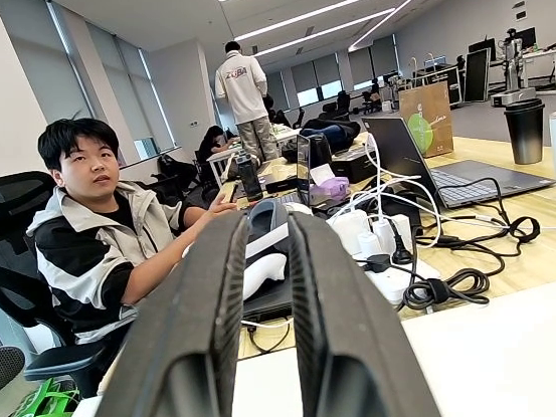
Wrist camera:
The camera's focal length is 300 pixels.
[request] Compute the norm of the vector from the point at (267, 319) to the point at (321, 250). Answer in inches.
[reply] 19.8
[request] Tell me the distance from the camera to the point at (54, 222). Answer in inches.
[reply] 32.0
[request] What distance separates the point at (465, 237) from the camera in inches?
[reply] 24.5
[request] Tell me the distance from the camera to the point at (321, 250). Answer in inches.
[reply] 2.8
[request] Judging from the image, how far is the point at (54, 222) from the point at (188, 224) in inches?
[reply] 15.2
